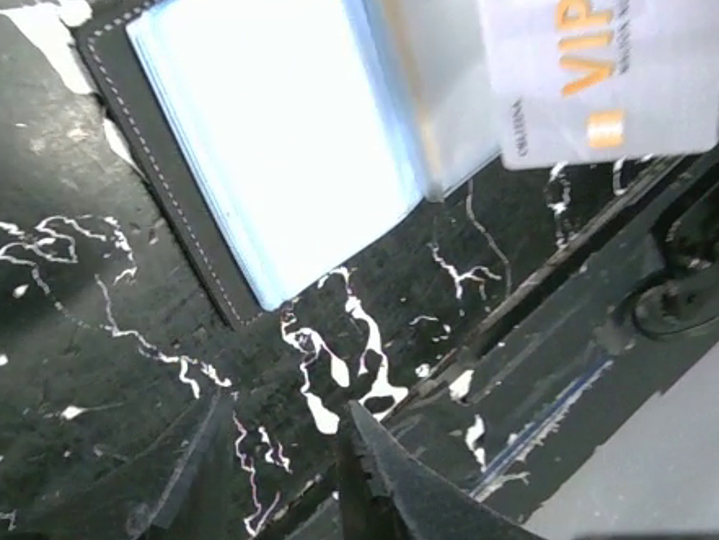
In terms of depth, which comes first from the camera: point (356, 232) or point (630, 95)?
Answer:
Point (630, 95)
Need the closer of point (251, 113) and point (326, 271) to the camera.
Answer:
Point (251, 113)
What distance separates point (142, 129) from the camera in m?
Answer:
About 0.185 meters
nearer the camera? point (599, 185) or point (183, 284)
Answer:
Point (183, 284)
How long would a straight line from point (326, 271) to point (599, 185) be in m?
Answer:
About 0.146 meters
